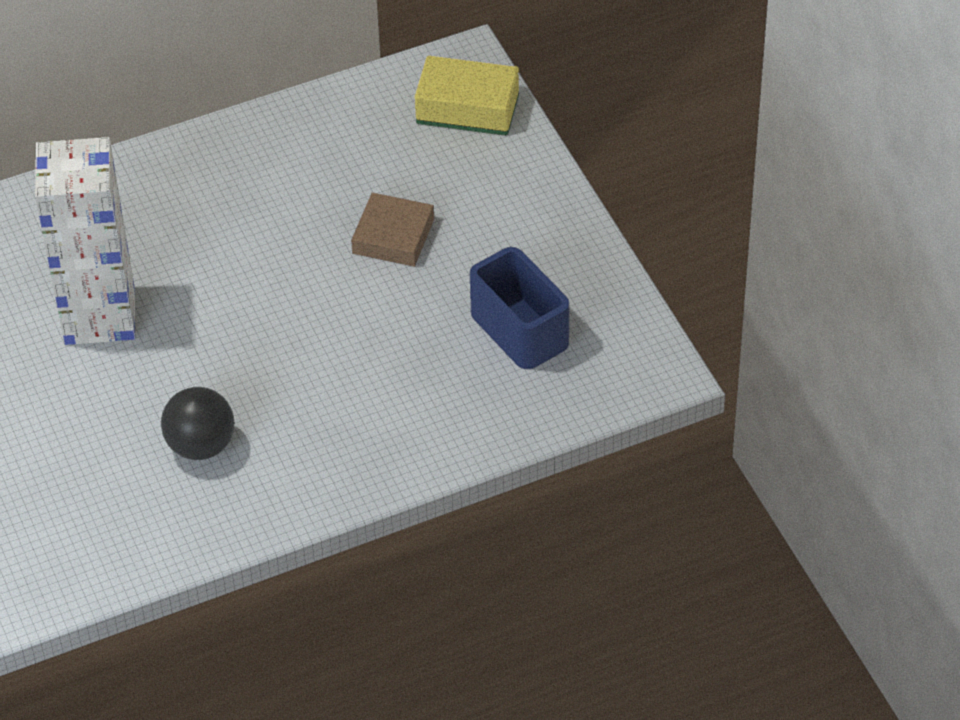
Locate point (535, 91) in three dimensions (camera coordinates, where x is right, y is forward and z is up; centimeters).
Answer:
(8.1, 424.8, 39.0)

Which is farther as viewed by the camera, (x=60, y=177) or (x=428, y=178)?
(x=428, y=178)

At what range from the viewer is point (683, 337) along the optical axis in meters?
2.74

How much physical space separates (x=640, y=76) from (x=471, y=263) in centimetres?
151.3

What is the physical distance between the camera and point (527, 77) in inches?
167.98

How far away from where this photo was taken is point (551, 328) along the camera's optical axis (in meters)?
2.69

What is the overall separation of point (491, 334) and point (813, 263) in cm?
69.3

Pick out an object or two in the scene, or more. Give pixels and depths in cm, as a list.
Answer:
- ball (197,423): 261.0 cm

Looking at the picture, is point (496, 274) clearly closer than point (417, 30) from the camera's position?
Yes

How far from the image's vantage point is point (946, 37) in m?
2.80

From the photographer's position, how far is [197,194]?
2.87 m

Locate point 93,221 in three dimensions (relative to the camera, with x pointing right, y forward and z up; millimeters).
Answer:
(-346, 2622, 124)

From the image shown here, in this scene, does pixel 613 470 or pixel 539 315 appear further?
pixel 613 470

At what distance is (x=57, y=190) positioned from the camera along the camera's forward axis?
259.4 cm

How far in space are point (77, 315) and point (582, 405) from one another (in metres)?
0.48

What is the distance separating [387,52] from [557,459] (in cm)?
174.3

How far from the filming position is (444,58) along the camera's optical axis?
2.93m

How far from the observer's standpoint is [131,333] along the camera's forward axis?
274.4 cm
